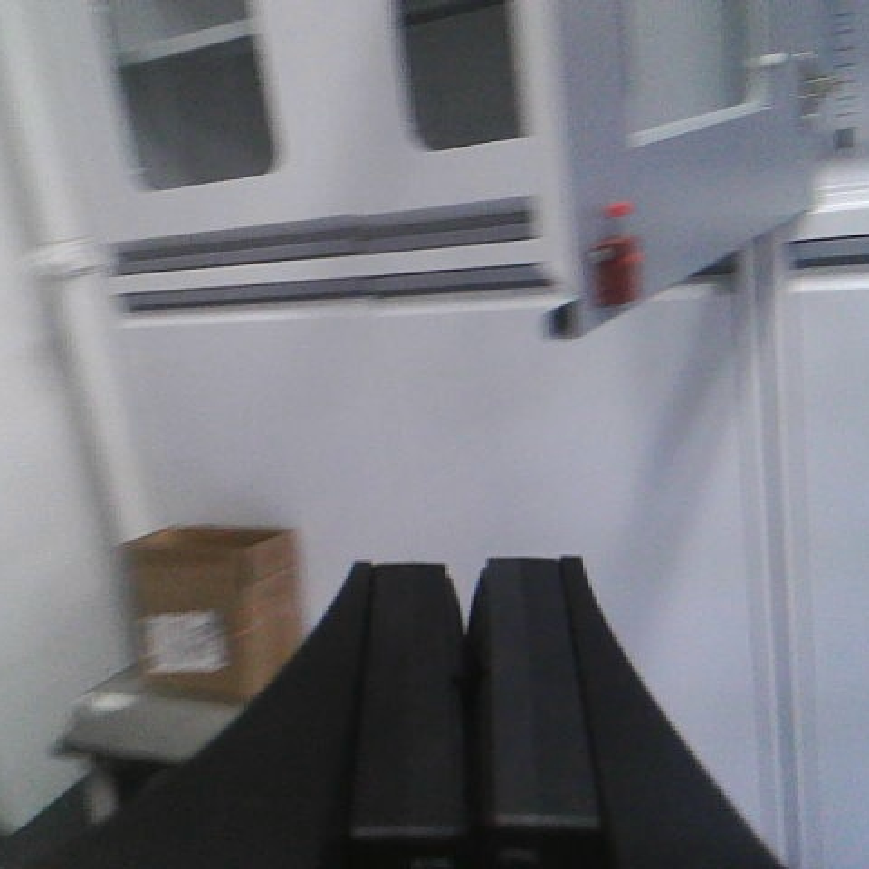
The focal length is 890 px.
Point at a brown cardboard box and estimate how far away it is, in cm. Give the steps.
Pixel: (218, 614)
Opposite edges: (208, 526), (221, 698)
Size in pixels = √((221 - 208)² + (698 - 526)²) = 172 px
Real size ≈ 24.6 cm
Depth = focal length · real size / size in pixels = 890 · 24.6 / 172 = 127.3 cm
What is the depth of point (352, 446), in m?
1.177
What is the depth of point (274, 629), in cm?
122.5
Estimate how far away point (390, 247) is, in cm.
107.6
